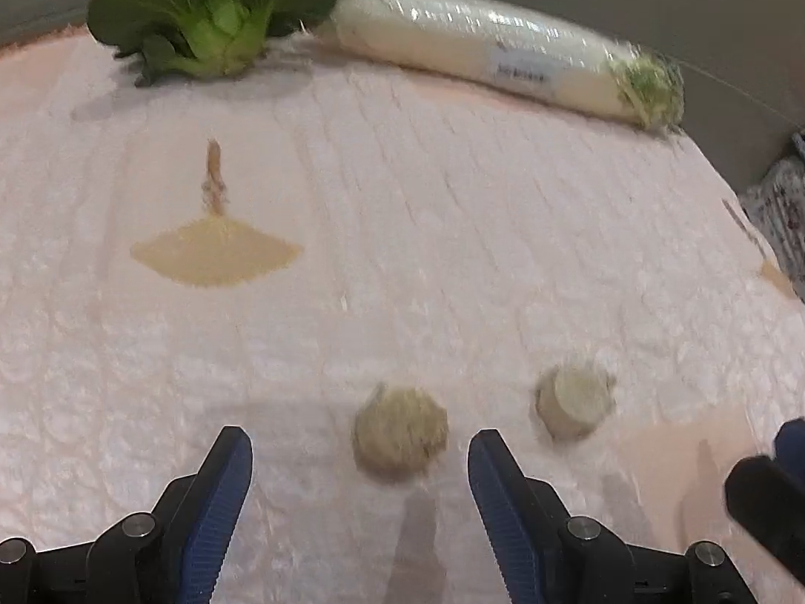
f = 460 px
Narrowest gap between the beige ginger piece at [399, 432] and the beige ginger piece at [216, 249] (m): 0.073
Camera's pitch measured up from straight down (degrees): 38
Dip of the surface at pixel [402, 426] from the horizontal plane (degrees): 8
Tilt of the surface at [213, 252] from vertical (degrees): 89
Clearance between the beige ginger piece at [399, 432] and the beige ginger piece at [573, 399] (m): 0.041
